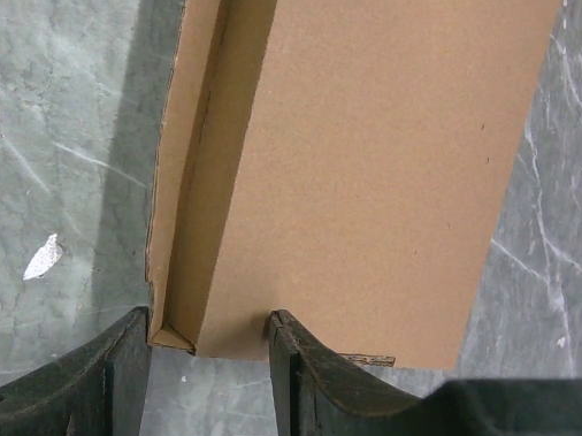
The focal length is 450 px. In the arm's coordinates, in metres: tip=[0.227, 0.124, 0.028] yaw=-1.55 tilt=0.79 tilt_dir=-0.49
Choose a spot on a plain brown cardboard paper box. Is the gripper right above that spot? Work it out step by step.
Plain brown cardboard paper box: pixel (342, 124)
Spot straight below the gripper: (217, 313)
Gap right in the picture ≈ 0.041 m
Gap up in the picture ≈ 0.060 m
Picture right, in the arm's axes = (cos(yaw), sin(yaw)) = (cos(-1.55), sin(-1.55)) = (0.021, -1.000)
Picture up, in the arm's axes = (-sin(yaw), cos(yaw)) = (1.000, 0.021)
Move = gap right * picture right + gap up * picture up = 0.041 * (0.021, -1.000) + 0.060 * (1.000, 0.021) = (0.061, -0.040) m
Goal = tip + move = (0.227, 0.124) + (0.061, -0.040) = (0.288, 0.084) m
Length of the move = sqrt(0.061^2 + (-0.040)^2) = 0.073 m
Lined up (within 0.02 m)? 0.073 >= 0.02, so no
